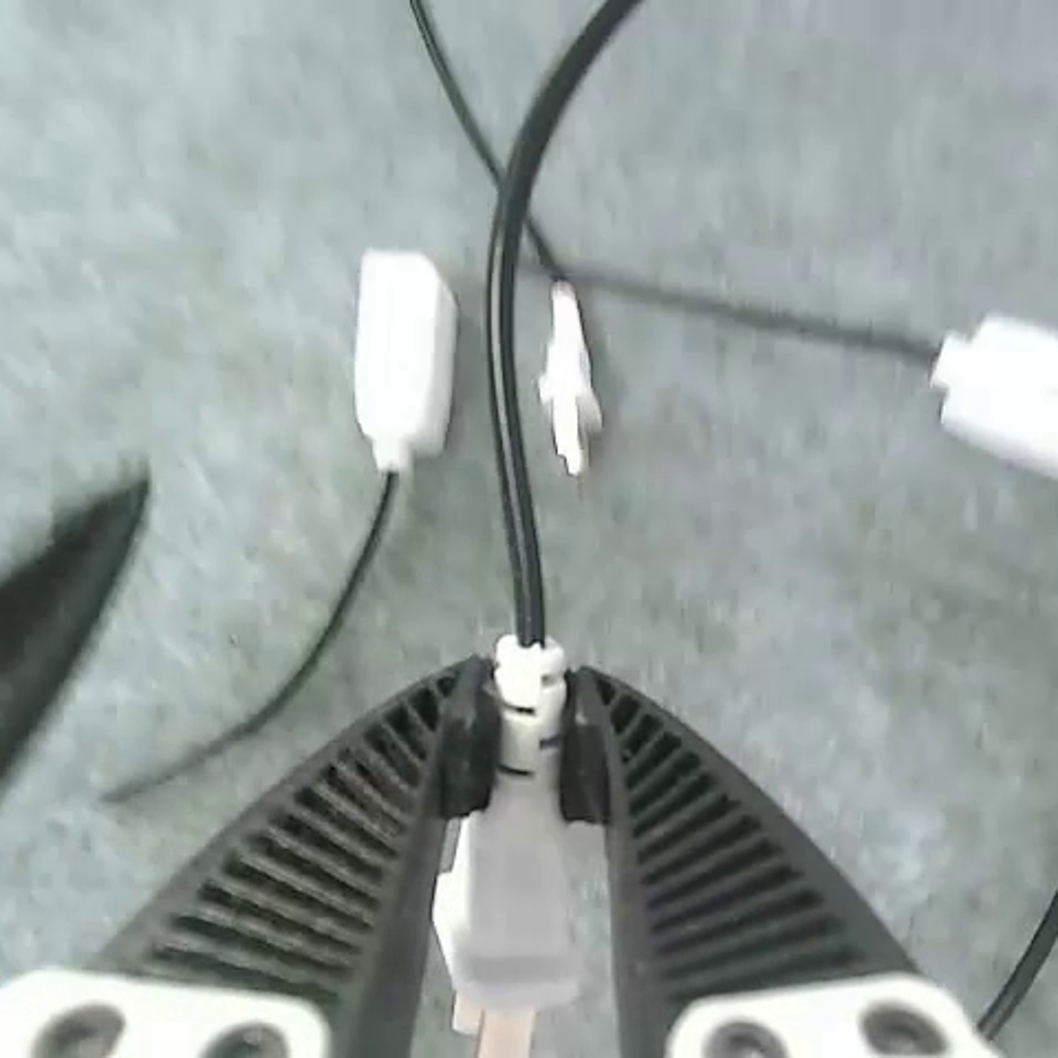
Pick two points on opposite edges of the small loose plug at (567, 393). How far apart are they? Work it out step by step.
Actual span ≈ 5.1 cm
Endpoints: (551, 311), (583, 471)
Span in pixels = √((583 - 551)² + (471 - 311)²) = 163 px
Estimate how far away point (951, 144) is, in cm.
31.0
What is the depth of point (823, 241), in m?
0.307
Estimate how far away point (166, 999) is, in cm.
7.0
